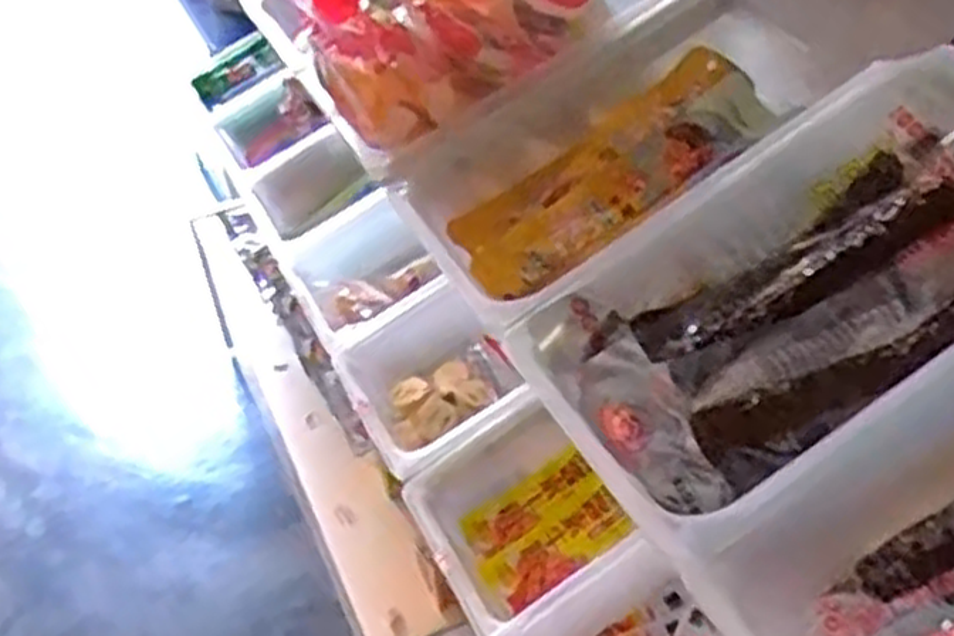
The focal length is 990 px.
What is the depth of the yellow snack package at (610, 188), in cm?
71.1
